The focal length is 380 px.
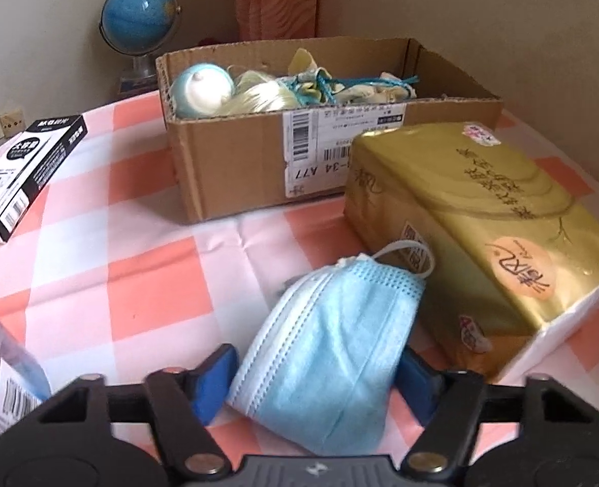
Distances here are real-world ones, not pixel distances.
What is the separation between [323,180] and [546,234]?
132 millimetres

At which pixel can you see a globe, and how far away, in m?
(140, 23), 0.758 m

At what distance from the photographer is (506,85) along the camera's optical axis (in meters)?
0.365

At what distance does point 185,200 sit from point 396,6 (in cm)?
50.4

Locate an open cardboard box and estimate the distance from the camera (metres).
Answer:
[321,160], 0.215 metres

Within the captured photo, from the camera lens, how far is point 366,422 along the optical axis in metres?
0.118

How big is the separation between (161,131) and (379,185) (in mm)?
215

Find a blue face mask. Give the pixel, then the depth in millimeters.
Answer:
[336, 353], 125 millimeters

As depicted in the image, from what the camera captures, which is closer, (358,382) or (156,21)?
(358,382)

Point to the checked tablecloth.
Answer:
(143, 287)

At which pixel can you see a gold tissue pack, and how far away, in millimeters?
(489, 236), 134 millimeters

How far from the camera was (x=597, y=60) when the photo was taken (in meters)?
0.243

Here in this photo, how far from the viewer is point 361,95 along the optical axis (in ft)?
0.801

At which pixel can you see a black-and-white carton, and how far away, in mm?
[16, 180], 234 mm

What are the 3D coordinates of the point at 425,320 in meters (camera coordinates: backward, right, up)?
(-0.168, 0.059, -0.036)

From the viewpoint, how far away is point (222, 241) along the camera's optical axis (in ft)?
0.702

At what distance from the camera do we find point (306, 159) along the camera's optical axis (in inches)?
8.32

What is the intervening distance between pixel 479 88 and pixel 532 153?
10.4 cm

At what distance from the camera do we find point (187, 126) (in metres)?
0.172

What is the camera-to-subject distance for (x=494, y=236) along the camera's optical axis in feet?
0.439

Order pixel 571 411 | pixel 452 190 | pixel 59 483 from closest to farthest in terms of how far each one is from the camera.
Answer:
pixel 59 483
pixel 571 411
pixel 452 190

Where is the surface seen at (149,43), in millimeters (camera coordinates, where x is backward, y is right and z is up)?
(-827, -391, 519)

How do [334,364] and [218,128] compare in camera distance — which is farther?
[218,128]
